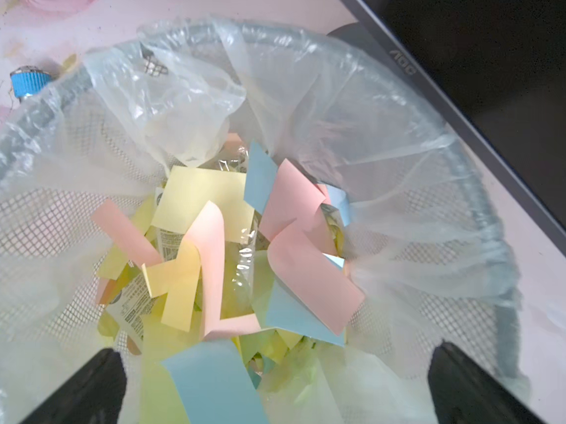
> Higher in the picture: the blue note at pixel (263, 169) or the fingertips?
the blue note at pixel (263, 169)
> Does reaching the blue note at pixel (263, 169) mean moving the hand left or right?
left
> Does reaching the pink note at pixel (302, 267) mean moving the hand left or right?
right
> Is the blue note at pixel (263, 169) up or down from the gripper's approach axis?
down
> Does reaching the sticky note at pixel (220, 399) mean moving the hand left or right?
left
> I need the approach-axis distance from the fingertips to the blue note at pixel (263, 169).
~17.4 centimeters
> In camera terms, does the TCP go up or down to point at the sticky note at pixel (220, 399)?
down
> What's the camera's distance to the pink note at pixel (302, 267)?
~24.6 centimeters
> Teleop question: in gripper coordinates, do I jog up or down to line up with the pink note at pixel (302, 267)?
down
